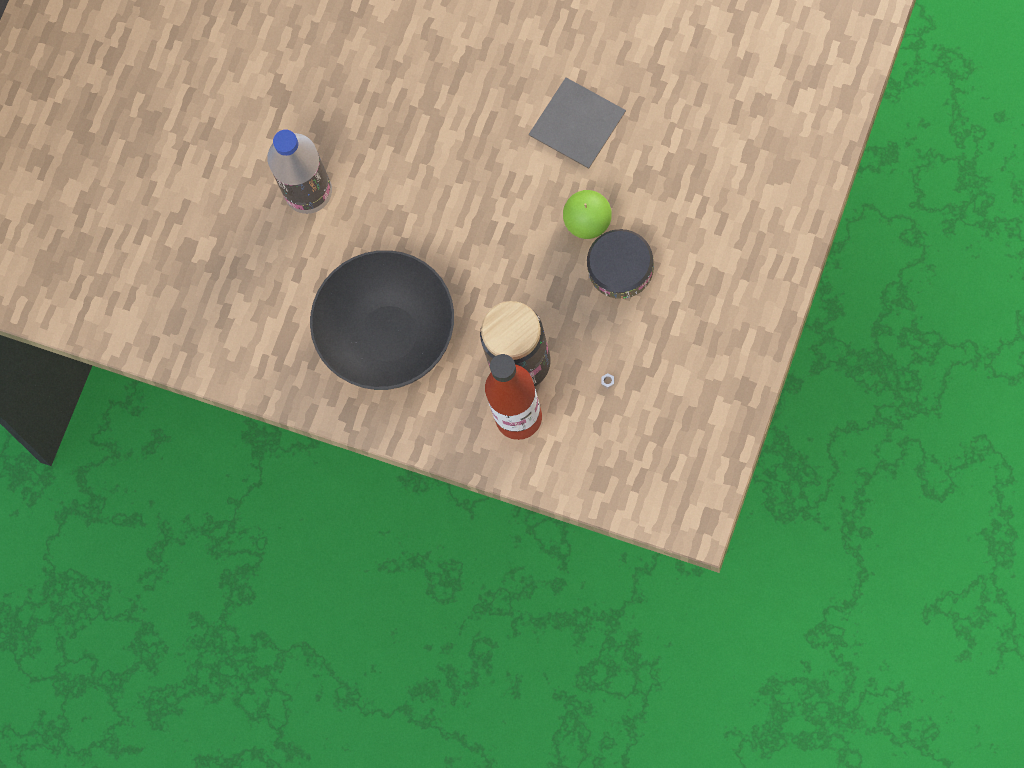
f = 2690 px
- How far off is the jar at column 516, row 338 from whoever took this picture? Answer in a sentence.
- The depth is 330 cm.
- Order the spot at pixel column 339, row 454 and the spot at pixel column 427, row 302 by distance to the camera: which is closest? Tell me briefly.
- The spot at pixel column 427, row 302, I think.
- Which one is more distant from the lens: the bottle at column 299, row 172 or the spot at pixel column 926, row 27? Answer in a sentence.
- That would be the spot at pixel column 926, row 27.
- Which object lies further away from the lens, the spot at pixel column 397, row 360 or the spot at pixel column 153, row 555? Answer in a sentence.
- The spot at pixel column 153, row 555 is deeper.
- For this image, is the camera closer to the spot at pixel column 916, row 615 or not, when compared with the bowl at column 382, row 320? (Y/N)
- N.
